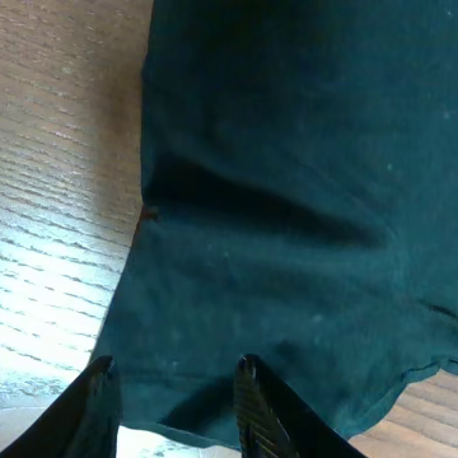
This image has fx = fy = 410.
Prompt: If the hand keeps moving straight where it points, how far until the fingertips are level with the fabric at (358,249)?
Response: About 8.6 cm, forward only.

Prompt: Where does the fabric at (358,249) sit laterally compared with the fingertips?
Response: That's 7.8 cm right.

